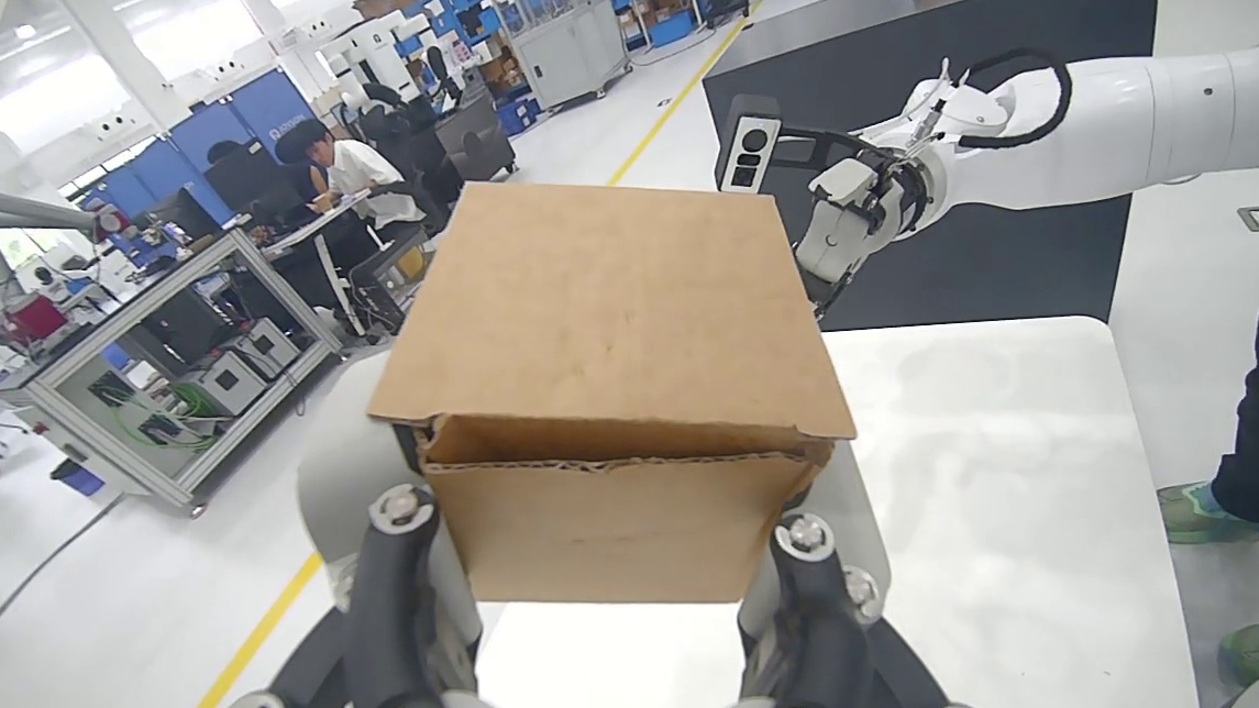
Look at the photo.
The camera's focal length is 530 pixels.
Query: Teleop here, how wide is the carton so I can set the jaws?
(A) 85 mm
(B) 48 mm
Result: (A) 85 mm
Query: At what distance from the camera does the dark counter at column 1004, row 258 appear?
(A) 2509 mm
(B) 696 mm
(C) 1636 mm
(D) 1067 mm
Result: (D) 1067 mm
